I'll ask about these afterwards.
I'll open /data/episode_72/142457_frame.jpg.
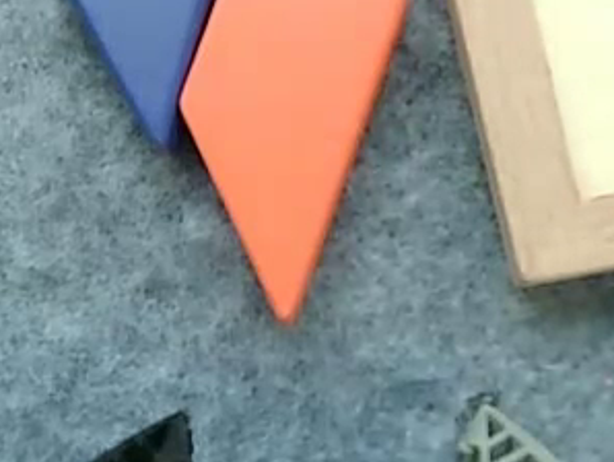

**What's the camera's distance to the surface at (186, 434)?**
About 4.8 in.

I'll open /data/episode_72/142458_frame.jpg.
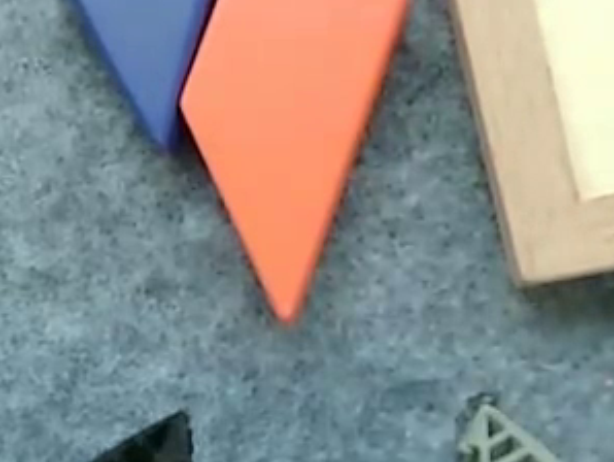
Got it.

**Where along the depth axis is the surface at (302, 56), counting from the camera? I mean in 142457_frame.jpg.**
5.0 in.

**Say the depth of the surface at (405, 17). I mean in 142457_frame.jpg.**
5.0 in.

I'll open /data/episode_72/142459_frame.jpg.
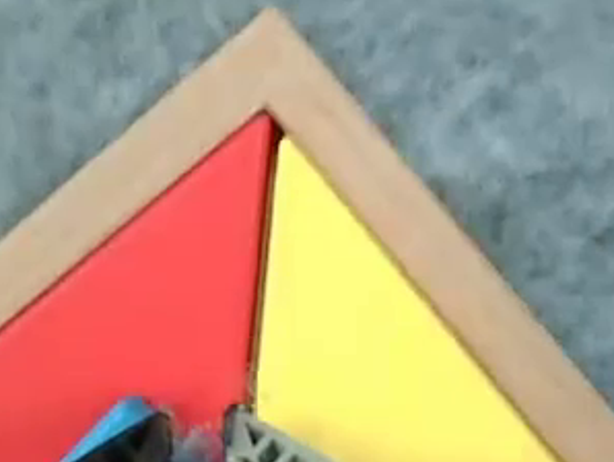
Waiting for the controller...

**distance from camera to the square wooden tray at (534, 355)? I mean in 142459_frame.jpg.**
About 5.0 in.

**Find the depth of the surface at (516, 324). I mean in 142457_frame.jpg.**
Depth: 5.1 in.

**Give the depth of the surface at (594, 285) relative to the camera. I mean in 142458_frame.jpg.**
I'd estimate 5.1 in.

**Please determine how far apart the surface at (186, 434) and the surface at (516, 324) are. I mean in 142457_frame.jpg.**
About 1.9 in.

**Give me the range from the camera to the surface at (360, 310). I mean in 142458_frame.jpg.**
The camera is 5.1 in from the surface at (360, 310).

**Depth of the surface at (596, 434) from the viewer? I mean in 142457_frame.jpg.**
Maybe 5.0 in.

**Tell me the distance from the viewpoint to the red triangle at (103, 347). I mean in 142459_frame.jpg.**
Depth: 5.2 in.

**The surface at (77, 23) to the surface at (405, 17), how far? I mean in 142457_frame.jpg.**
I get 1.9 in.

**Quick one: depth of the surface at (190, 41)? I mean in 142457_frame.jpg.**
That's 5.0 in.

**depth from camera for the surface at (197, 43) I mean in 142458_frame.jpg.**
The camera is 5.1 in from the surface at (197, 43).

